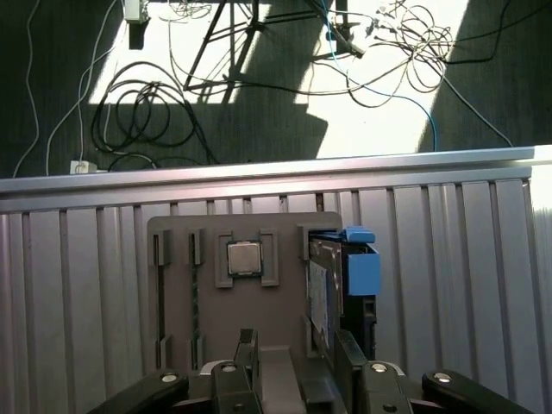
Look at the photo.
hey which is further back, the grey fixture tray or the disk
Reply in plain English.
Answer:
The grey fixture tray is further away.
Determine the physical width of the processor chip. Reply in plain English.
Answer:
Approximately 3.4 centimetres.
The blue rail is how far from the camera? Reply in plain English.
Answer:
It's 21.6 centimetres away.
